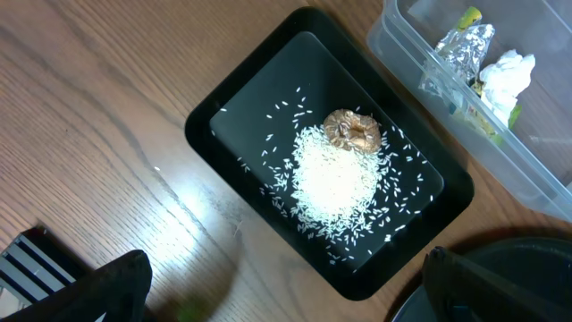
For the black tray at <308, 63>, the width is 19.6 cm.
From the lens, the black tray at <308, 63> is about 32.1 cm away.
